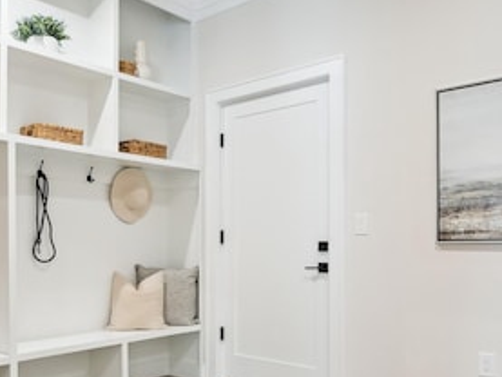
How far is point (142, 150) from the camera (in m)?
3.775
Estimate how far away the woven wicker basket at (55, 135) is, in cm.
324.2
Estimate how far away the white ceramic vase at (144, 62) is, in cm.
381.8
